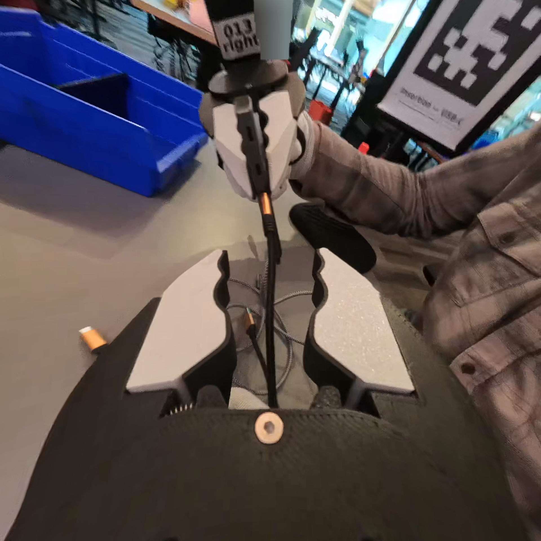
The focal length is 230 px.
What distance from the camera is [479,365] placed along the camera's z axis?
0.24m

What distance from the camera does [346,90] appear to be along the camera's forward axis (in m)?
4.75

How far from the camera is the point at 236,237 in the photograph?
34.8cm

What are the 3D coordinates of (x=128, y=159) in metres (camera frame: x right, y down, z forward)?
(-0.181, -0.141, 0.289)

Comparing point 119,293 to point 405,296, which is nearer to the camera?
point 119,293

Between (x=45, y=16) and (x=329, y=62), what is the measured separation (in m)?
4.27

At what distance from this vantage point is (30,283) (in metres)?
0.21

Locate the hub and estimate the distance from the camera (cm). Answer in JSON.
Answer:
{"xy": [252, 140], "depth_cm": 13.1}

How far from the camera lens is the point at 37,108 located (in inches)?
10.12

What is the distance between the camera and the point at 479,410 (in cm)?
23.5

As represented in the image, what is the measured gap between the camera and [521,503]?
20.7cm

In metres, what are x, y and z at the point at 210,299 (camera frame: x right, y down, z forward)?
(-0.024, 0.012, 0.089)

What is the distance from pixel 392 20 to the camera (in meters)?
4.75

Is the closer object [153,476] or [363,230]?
[153,476]

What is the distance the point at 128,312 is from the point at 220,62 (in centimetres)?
169.7

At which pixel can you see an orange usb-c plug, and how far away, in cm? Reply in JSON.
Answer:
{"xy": [265, 204], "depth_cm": 14.4}

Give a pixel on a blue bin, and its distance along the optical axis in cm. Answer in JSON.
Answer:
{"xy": [88, 117], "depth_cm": 25.5}

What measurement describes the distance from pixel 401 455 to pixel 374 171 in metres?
0.38

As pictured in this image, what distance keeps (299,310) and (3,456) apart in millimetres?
271

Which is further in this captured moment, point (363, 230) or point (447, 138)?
point (363, 230)
